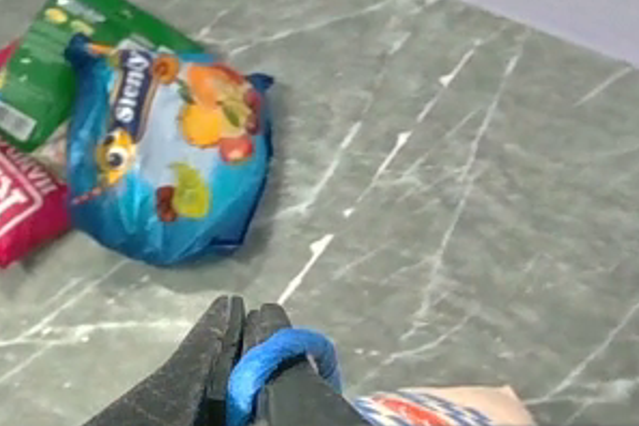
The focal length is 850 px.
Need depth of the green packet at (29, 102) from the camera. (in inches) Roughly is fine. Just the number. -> 26
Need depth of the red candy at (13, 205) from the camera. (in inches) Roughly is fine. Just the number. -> 26
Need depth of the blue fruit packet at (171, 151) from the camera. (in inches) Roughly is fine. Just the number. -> 25
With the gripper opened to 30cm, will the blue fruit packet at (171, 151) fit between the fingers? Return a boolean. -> True
